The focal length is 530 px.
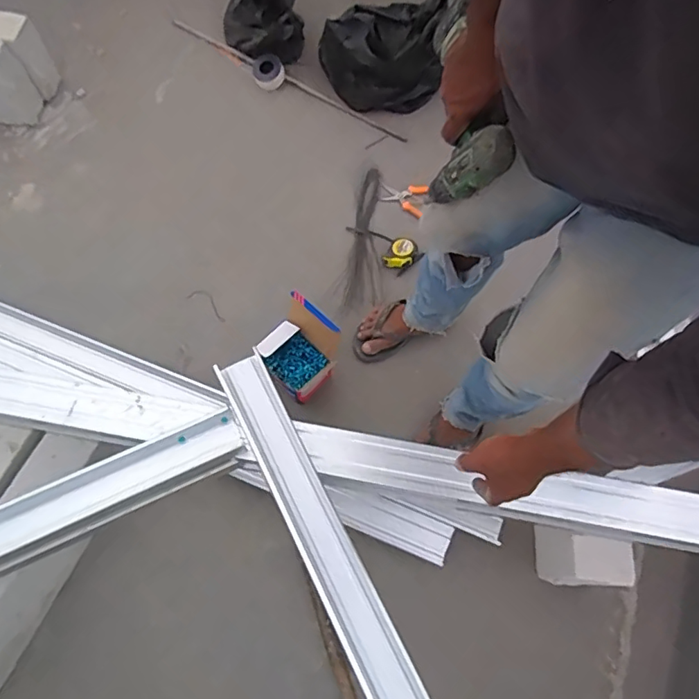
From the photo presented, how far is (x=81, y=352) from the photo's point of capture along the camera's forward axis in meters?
1.18

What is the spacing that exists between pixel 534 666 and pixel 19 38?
1.86 m

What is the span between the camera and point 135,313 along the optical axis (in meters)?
1.27

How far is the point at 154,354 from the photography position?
1.21 m

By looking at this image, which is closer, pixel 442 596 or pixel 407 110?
pixel 442 596

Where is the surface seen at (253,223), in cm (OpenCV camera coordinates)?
(-25.3, -33.3, 139.6)

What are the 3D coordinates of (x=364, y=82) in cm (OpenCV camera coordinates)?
(4.0, -71.0, 141.3)

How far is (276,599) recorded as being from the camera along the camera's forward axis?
1.00 meters

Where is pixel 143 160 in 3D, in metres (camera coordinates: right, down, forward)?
(-0.567, -0.520, 1.448)

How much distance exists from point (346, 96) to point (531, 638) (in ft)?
4.42

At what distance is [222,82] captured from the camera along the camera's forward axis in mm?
1515

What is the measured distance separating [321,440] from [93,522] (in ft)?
1.20

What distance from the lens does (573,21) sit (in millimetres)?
266

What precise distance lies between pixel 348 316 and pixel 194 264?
0.42 m

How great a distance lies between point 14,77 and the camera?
1341mm

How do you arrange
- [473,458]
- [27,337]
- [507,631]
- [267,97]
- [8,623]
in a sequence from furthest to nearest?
[267,97] → [27,337] → [507,631] → [8,623] → [473,458]

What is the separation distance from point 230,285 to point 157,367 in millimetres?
274

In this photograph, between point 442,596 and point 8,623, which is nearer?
point 8,623

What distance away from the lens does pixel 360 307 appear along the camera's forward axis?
1270mm

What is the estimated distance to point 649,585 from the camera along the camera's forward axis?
1.03 m

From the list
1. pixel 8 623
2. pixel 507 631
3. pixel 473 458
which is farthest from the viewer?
pixel 507 631

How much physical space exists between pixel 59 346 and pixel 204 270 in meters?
0.38
